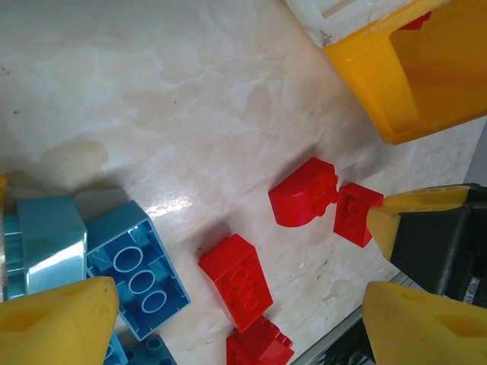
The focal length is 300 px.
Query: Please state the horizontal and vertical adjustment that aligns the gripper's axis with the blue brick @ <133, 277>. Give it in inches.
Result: 1.9in to the left / 1.1in down.
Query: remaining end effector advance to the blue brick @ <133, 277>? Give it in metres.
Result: 0.035m.
